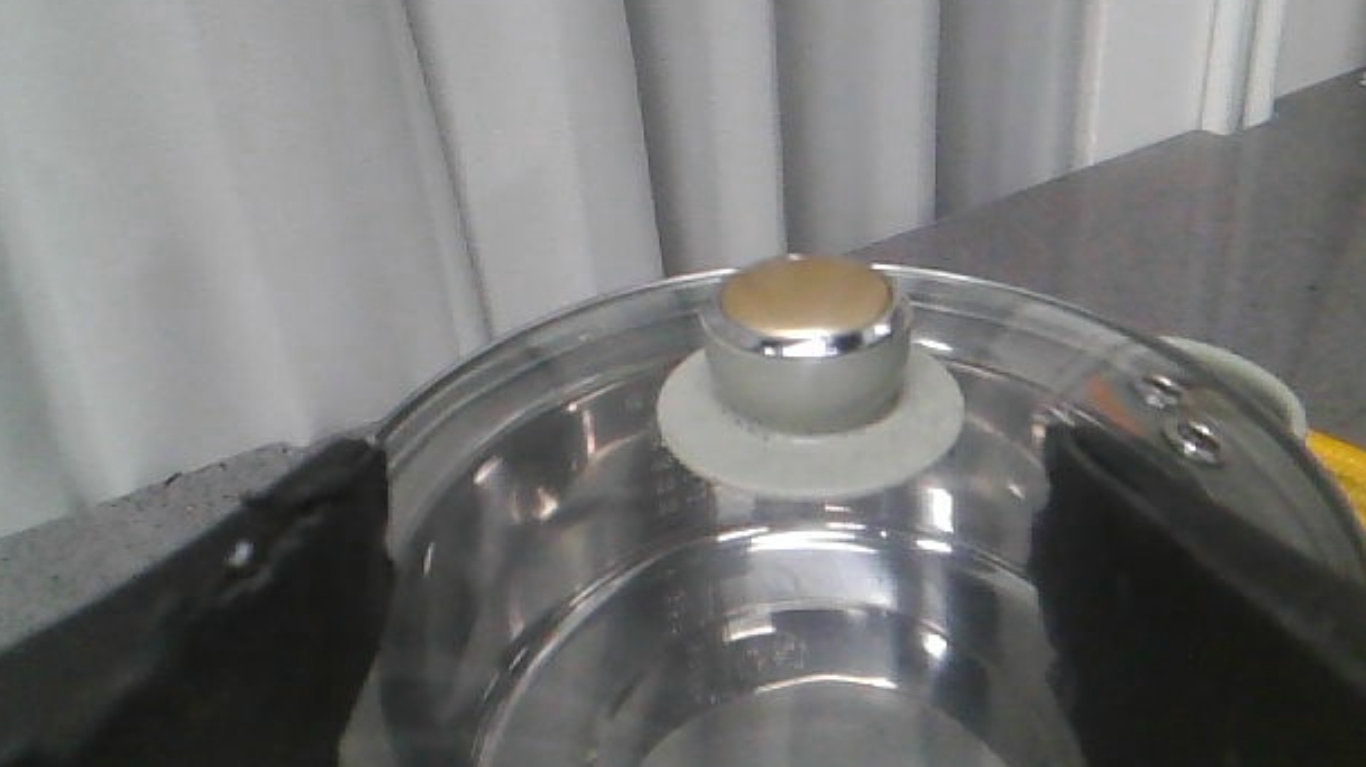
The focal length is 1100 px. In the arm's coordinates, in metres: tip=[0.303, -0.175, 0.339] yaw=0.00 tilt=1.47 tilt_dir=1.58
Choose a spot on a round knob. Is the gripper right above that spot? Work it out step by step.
Round knob: pixel (806, 335)
Spot straight below the gripper: below the picture
Gap right in the picture ~ 0.020 m
Gap up in the picture ~ 0.100 m
Picture right, in the arm's axes = (cos(yaw), sin(yaw)) = (cos(0.00), sin(0.00)) = (1.000, 0.000)
Picture up, in the arm's axes = (-sin(yaw), cos(yaw)) = (0.000, 1.000)
Move = gap right * picture right + gap up * picture up = 0.020 * (1.000, 0.000) + 0.100 * (0.000, 1.000) = (0.020, 0.100) m
Goal = tip + move = (0.303, -0.175) + (0.020, 0.100) = (0.323, -0.075) m
Distance to move = sqrt(0.020**2 + 0.100**2) = 0.102 m
Lined up (within 0.02 m)? 0.102 >= 0.02, so no
